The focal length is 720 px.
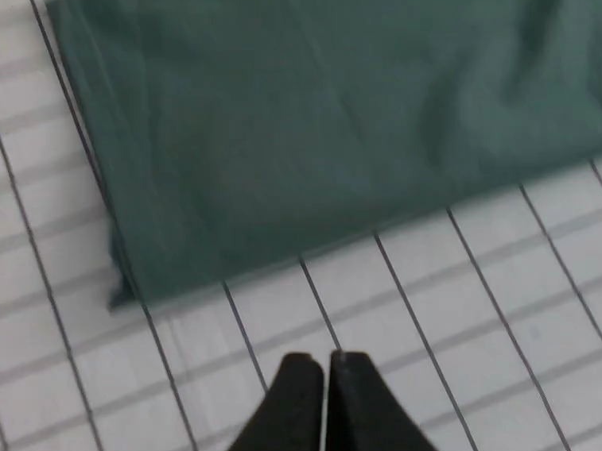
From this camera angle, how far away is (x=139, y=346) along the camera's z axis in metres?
0.42

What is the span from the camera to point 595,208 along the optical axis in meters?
0.44

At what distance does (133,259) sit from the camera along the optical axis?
0.42m

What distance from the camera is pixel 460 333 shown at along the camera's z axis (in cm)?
42.5

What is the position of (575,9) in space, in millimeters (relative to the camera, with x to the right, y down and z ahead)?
(171, -135, 448)

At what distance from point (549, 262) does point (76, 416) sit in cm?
29.2

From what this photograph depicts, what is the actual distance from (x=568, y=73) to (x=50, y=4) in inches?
13.31

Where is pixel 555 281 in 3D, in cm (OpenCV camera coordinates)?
(15.2, 3.4, 42.9)

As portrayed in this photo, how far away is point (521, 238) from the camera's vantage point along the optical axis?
0.44 meters

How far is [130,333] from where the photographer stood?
427 millimetres

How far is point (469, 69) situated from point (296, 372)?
38.3 cm

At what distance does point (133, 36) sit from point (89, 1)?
0.04 meters

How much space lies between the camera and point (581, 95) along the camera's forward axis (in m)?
0.45

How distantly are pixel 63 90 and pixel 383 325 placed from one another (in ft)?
0.85

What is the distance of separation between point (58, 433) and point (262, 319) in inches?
5.17

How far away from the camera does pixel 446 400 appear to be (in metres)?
0.41

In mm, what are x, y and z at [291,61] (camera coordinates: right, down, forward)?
(-6, -107, 467)

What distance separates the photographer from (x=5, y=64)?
479mm
